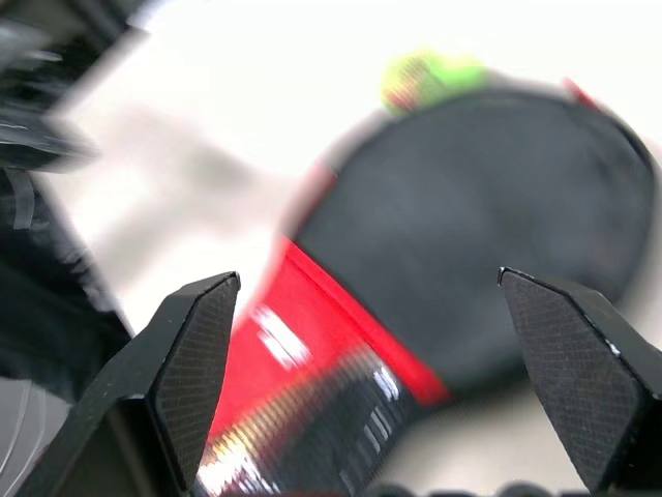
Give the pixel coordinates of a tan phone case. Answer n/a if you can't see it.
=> n/a
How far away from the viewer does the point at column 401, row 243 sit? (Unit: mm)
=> 211
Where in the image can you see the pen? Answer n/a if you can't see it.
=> n/a
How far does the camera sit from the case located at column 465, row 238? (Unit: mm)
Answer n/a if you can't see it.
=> 196
